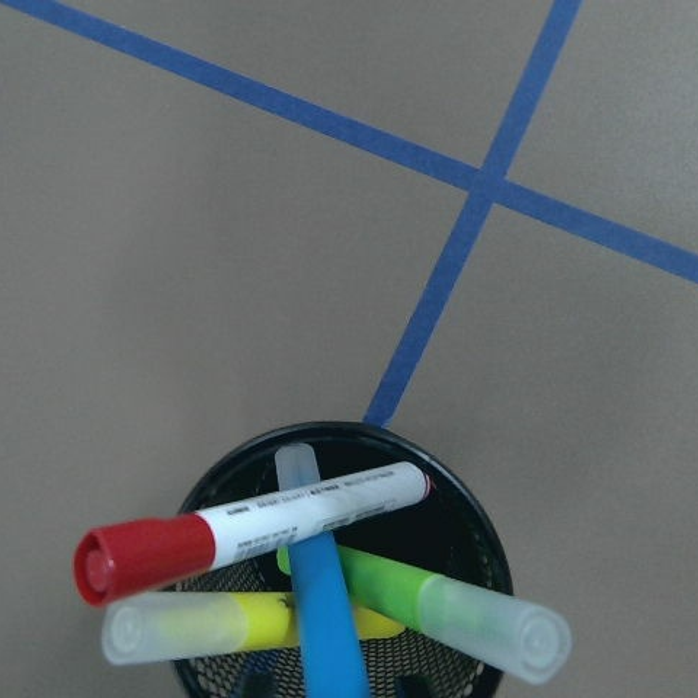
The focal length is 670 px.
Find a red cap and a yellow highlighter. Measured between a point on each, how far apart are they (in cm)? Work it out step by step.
Red cap: pixel (128, 559), depth: about 12.5 cm
Yellow highlighter: pixel (154, 626), depth: about 14.2 cm
Offset in the image plane: about 2.0 cm
Depth offset = 14.2 - 12.5 = 1.7 cm
Straight-line distance = sqrt(offset in the image plane^2 + depth offset^2) = sqrt(2.0^2 + 1.7^2) = 2.6 cm
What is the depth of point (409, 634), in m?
0.20
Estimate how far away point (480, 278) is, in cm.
26.3
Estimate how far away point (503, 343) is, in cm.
25.9
